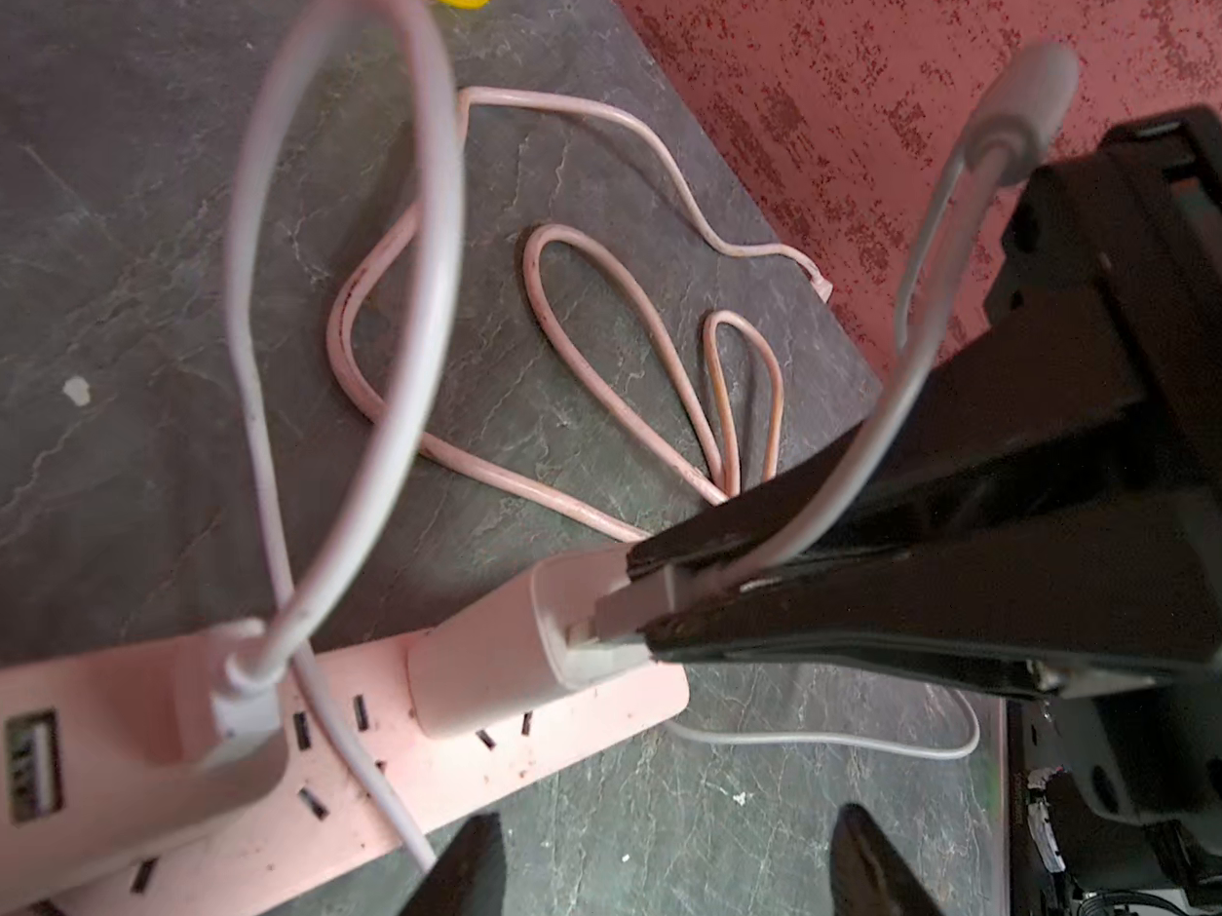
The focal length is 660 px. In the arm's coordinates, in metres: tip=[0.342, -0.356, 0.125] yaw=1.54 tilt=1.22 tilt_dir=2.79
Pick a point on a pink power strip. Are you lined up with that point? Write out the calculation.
Pink power strip: pixel (578, 750)
Spot straight below the gripper: (366, 899)
Offset right in the image ≈ 0.042 m
Offset up in the image ≈ 0.035 m
Image right, in the arm's axes = (cos(yaw), sin(yaw)) = (cos(1.54), sin(1.54)) = (0.031, 1.000)
Image up, in the arm's axes = (-sin(yaw), cos(yaw)) = (-1.000, 0.031)
Move = offset right × image right + offset up × image up = 0.042 × (0.031, 1.000) + 0.035 × (-1.000, 0.031) = (-0.034, 0.043) m
New position = tip + move = (0.342, -0.356) + (-0.034, 0.043) = (0.308, -0.313) m
Distance to move = √((-0.034)² + 0.043²) = 0.055 m
Lined up (within 0.02 m)? 0.055 ≥ 0.02, so no
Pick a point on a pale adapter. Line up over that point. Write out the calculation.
Pale adapter: pixel (492, 671)
Spot straight below the gripper: (366, 899)
Offset right in the image ≈ -0.007 m (as if seen from straight overhead; perspective puts the point's pixel right of the landing spot)
Offset up in the image ≈ 0.035 m
Image right, in the arm's axes = (cos(yaw), sin(yaw)) = (cos(1.54), sin(1.54)) = (0.031, 1.000)
Image up, in the arm's axes = (-sin(yaw), cos(yaw)) = (-1.000, 0.031)
Move = offset right × image right + offset up × image up = -0.007 × (0.031, 1.000) + 0.035 × (-1.000, 0.031) = (-0.035, -0.006) m
New position = tip + move = (0.342, -0.356) + (-0.035, -0.006) = (0.307, -0.362) m
Distance to move = √((-0.035)² + (-0.006)²) = 0.036 m
Lined up already (within 0.02 m)? 0.036 ≥ 0.02, so no
